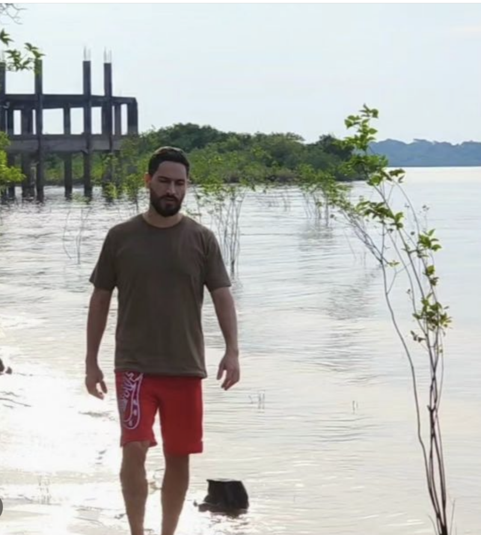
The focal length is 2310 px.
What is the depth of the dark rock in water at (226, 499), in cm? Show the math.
Edges: (198, 505), (249, 505)
Real span ≈ 29.2 cm
Apparent span = 249 − 198 = 51 px
Distance from the camera = focal length × real span ÷ apparent span = 2310 × 29.2 ÷ 51 = 1322.6 cm
